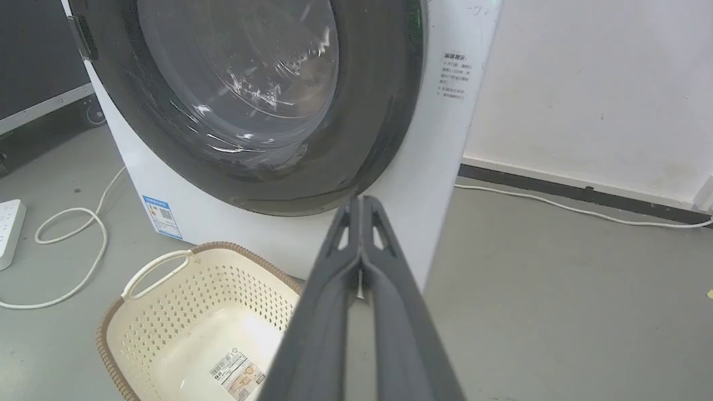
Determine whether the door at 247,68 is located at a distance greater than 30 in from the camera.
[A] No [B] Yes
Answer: A
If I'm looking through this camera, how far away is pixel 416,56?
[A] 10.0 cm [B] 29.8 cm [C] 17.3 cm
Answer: B
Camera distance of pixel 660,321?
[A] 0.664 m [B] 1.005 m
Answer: A
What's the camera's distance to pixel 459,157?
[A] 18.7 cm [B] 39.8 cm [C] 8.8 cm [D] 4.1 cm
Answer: B
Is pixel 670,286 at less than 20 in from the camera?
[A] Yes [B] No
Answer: B
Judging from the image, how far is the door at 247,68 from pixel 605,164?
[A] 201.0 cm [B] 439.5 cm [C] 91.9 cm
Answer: C
